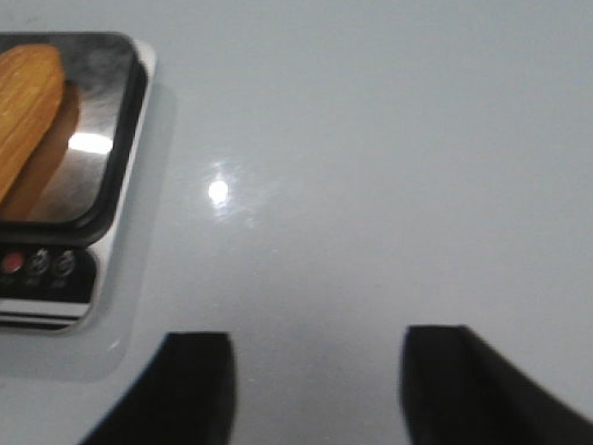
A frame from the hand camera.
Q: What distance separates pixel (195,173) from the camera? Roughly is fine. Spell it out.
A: three hundred fifty-nine millimetres
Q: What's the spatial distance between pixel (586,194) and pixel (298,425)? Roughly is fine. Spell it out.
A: two hundred four millimetres
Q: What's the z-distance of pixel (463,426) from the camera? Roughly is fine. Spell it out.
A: one hundred one millimetres
